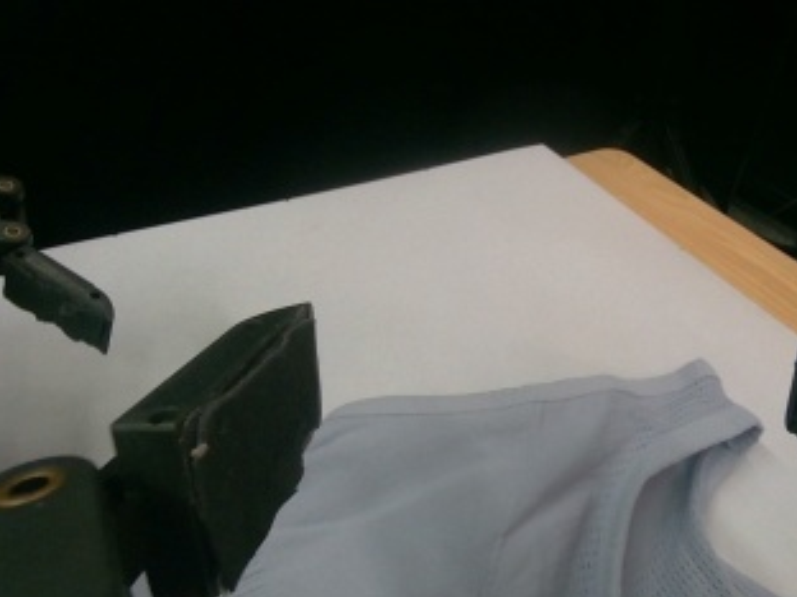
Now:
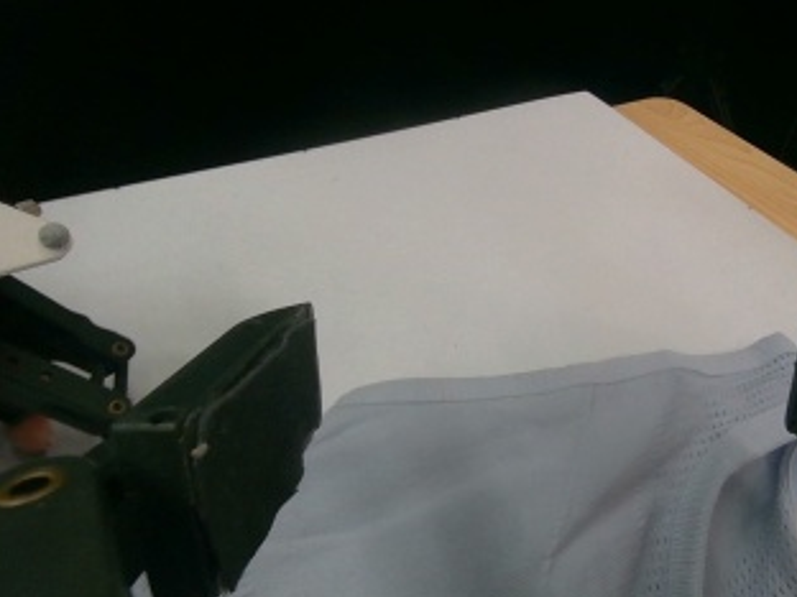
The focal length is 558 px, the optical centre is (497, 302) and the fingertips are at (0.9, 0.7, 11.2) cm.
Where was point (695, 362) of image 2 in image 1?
[628, 384]
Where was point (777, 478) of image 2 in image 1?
[691, 479]
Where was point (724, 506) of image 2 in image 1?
[646, 500]
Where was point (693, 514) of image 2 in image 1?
[619, 507]
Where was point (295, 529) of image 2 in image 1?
[296, 517]
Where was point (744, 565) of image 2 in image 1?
[662, 546]
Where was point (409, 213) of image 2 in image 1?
[382, 255]
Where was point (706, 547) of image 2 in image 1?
[627, 533]
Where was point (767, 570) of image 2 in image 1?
[679, 550]
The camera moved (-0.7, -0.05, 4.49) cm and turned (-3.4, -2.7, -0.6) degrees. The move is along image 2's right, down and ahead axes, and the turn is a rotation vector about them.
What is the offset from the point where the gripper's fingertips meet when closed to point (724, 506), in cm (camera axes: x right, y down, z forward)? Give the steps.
In image 1: (646, 500)
Lens distortion: small
Corrected for the turn = (646, 500) rotated by (3.4, 2.7, 0.6) degrees = (669, 468)
Shift in x = 669 − 724 = -55 px
Pixels from centre = 669 − 497 = 172 px
Depth = (focal length × move right − pixels from centre × move ahead) / shift = (558 × (-0.7) − 172 × 4.49) / (-55) = (-390.6 − 772.28) / (-55) = -1162.88 / (-55) = 21.1 cm
Right of the camera = (x − centre x) × depth / focal length = (724 − 497) × 21.1 / 558 = 8.6 cm
Down from the camera = (y − centre y) × depth / focal length = (506 − 302) × 21.1 / 558 = 7.7 cm
From the fingertips = (right, down, depth) − fingertips = (8.6, 7.7, 21.1) − (0.9, 0.7, 11.2) = (7.7, 7.0, 9.9) cm
Is that point where the fingertips would close? no
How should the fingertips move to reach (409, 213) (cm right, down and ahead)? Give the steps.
In image 1: (382, 255)
Lens distortion: small
Corrected for the turn = (382, 255) rotated by (3.4, 2.7, 0.6) degrees = (409, 221)
Shift in y = 221 − 213 = 8 px, too small to triangulate
Depth ≈ 35.7 cm
Right of the camera = (x − centre x) × depth / focal length = (409 − 497) × 35.7 / 558 = -5.6 cm
Down from the camera = (y − centre y) × depth / focal length = (213 − 302) × 35.7 / 558 = -5.7 cm
From the fingertips = (right, down, depth) − fingertips = (-5.6, -5.7, 35.7) − (0.9, 0.7, 11.2) = (-6.5, -6.4, 24.5) cm
Is that point where the fingertips would close? no
